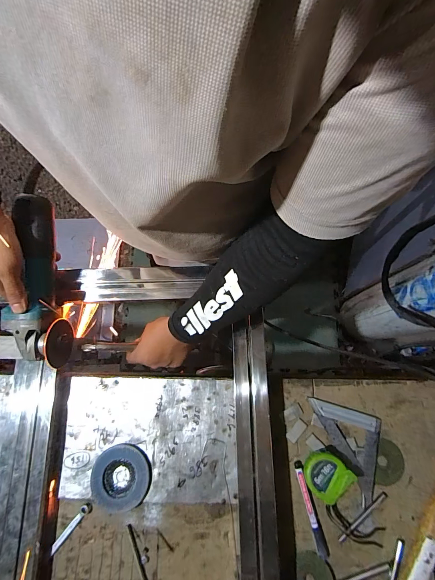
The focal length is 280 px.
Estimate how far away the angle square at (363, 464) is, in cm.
47.1
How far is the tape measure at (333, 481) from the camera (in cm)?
44.6
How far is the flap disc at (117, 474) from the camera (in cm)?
46.7
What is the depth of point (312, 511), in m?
0.443
